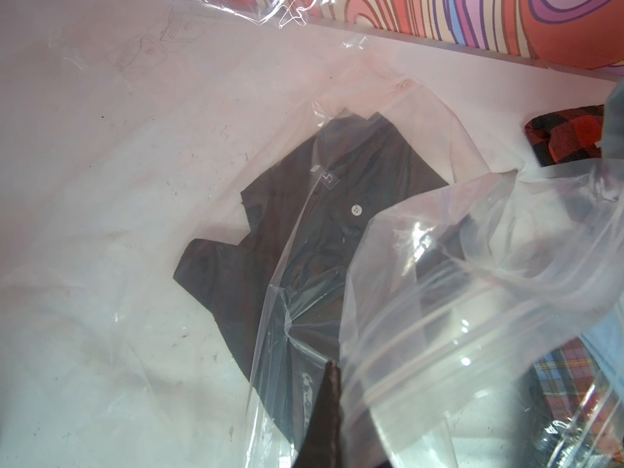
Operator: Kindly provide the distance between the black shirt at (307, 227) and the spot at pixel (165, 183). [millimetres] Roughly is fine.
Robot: 160 mm
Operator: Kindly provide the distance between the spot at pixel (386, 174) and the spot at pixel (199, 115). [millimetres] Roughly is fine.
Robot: 232 mm
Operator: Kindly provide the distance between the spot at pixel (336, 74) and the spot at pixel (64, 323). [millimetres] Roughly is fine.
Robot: 389 mm
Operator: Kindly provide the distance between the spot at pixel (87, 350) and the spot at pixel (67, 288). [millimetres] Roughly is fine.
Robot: 59 mm
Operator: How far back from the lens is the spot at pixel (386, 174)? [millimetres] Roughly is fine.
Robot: 306 mm
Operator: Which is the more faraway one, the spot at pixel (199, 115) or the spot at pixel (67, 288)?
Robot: the spot at pixel (199, 115)
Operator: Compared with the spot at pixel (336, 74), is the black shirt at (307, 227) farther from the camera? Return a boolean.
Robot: false
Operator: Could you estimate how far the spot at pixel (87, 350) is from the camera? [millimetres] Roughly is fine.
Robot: 258 mm
